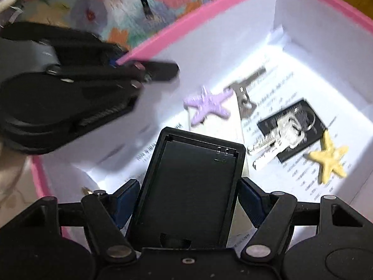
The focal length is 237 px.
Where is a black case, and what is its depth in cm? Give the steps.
Pixel: (191, 189)
Opposite edges: (141, 186), (233, 207)
Size in pixels = √((233 − 141)² + (207 − 186)²) = 94 px
Real size ≈ 5.2 cm
Depth = focal length × real size ÷ size in pixels = 237 × 5.2 ÷ 94 = 13.1 cm
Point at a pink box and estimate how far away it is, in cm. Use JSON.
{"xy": [358, 15], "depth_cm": 14.7}
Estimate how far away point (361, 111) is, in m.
0.212
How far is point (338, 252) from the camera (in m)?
0.049
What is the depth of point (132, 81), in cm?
14.2
